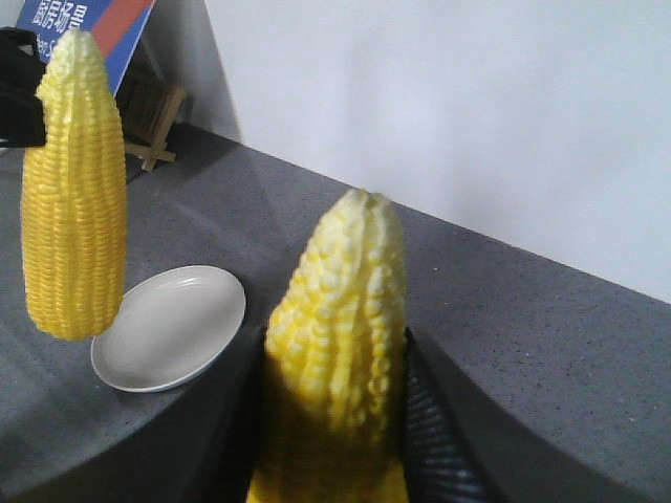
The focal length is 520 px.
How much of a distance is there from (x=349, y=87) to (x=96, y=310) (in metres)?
0.51

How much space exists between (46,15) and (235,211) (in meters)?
0.54

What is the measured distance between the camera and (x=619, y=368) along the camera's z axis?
0.49 m

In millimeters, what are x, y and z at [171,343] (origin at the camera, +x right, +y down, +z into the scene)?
(-205, 136, 651)

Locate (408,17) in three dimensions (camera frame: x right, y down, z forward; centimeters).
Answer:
(8.4, -25.2, 60.2)

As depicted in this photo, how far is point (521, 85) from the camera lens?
1.760ft

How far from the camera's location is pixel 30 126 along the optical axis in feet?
0.77

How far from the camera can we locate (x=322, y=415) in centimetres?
8.6

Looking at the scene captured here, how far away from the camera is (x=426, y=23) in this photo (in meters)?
0.59

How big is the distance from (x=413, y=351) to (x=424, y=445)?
0.107 feet

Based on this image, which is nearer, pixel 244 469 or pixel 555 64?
pixel 244 469

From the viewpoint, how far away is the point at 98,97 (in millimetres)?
250

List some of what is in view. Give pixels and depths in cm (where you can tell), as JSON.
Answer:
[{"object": "blue-red sign", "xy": [89, 25]}, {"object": "small wooden stand", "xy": [152, 116], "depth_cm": 105.7}]

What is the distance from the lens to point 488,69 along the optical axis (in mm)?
554

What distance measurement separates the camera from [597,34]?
0.46 meters

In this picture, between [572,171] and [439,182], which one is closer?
[572,171]

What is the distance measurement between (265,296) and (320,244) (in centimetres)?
60.0

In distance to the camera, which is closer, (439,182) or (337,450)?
(337,450)
